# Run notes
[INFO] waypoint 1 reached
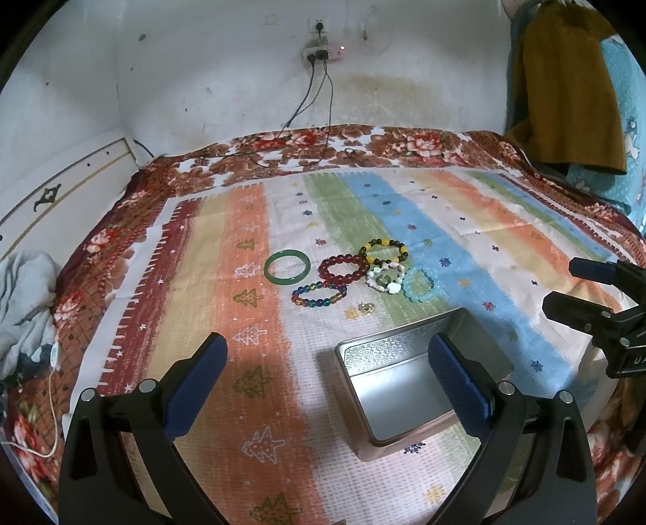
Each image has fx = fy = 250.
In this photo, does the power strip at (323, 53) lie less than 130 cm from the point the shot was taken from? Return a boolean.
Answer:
true
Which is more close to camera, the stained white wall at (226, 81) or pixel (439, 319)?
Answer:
pixel (439, 319)
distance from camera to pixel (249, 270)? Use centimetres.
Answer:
38.3 cm
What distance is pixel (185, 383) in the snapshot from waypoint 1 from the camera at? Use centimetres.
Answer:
6.8 cm
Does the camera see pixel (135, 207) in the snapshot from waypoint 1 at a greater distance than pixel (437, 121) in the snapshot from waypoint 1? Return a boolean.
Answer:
false
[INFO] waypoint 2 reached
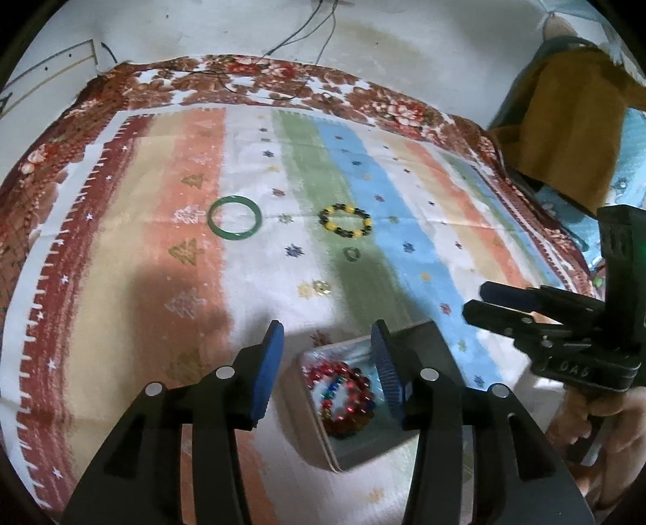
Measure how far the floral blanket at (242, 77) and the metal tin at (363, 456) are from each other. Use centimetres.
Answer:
97.0 cm
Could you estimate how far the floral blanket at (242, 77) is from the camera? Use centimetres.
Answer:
62.5 cm
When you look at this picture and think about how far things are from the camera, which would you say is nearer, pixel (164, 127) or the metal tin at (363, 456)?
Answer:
the metal tin at (363, 456)
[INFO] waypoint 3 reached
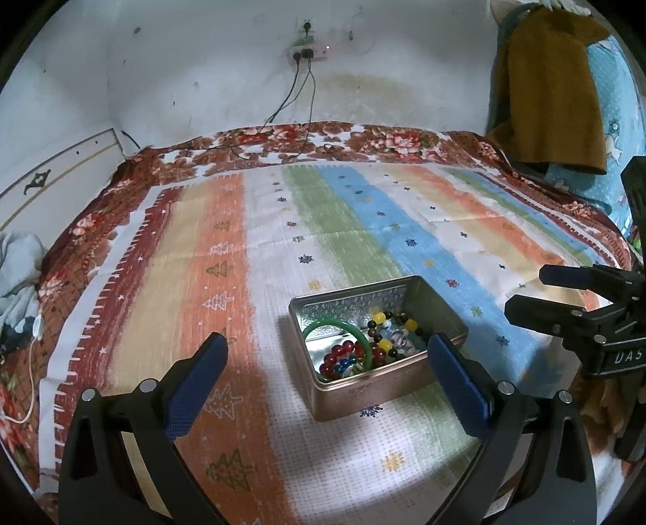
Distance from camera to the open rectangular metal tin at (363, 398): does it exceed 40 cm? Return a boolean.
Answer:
false
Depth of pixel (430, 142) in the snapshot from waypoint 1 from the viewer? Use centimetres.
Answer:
94.1 cm
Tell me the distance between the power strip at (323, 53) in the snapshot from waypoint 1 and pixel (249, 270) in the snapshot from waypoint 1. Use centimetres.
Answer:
95.3 cm
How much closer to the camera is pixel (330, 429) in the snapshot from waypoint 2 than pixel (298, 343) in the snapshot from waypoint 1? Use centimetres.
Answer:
8.3 cm
